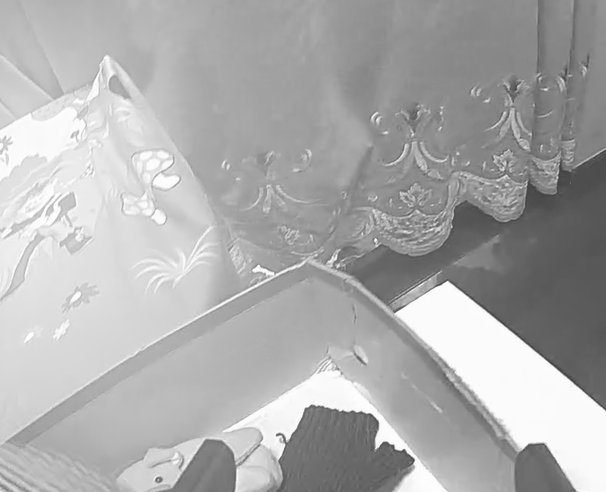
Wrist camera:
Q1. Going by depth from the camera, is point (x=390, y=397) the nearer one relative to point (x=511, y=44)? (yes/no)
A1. yes

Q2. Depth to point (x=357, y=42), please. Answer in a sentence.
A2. Point (x=357, y=42) appears at a camera distance of 737 mm.

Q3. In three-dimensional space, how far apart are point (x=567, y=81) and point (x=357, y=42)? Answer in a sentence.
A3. Point (x=357, y=42) lies at a distance from point (x=567, y=81) of about 568 mm.

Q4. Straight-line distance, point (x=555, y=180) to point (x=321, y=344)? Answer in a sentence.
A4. The vector from point (x=555, y=180) to point (x=321, y=344) has a length of 1008 mm.

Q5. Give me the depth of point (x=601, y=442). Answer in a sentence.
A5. Seen from the camera, point (x=601, y=442) lies at a depth of 262 mm.

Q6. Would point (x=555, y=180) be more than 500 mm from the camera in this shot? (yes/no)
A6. yes

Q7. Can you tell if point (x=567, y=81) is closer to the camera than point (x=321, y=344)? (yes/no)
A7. no

